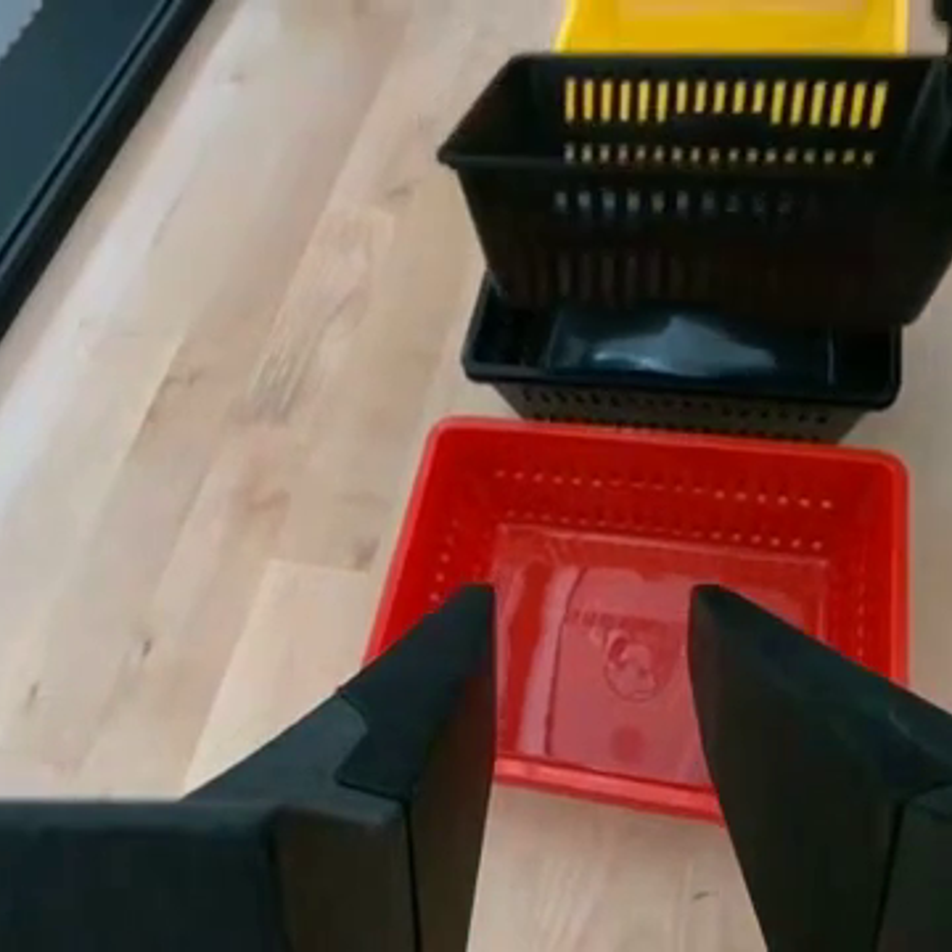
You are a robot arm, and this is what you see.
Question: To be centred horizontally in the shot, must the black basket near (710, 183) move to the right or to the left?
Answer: left

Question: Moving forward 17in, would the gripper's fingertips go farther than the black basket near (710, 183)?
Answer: Yes.

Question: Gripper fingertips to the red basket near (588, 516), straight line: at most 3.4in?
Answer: No.

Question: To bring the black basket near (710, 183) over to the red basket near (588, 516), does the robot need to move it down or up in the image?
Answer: down

